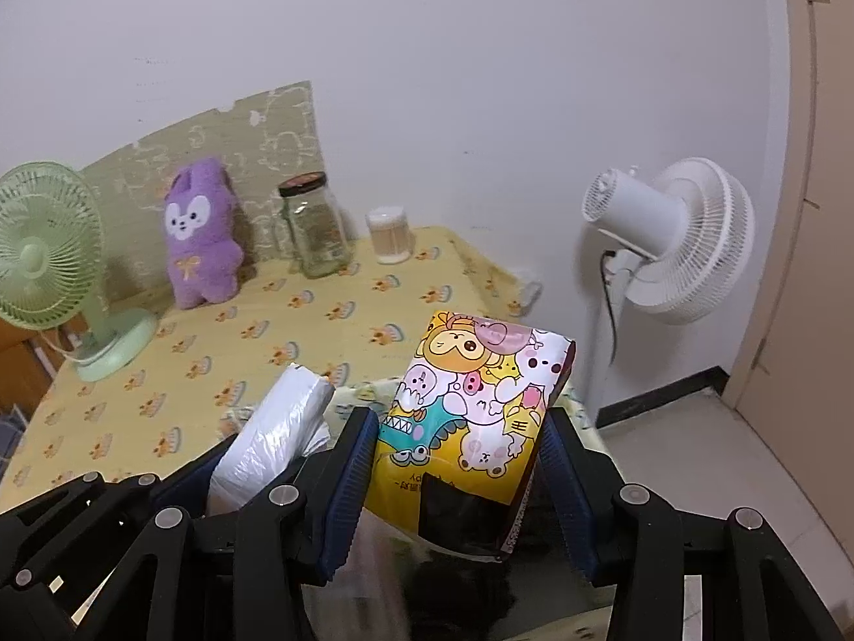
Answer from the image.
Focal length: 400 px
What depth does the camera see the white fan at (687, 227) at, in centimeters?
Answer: Depth: 53.5 centimeters.
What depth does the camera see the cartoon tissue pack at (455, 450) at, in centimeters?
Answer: Depth: 10.8 centimeters.
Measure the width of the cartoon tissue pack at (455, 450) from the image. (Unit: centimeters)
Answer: 4.5 centimeters
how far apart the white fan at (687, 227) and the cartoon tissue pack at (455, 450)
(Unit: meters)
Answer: About 0.581 meters, straight-line.
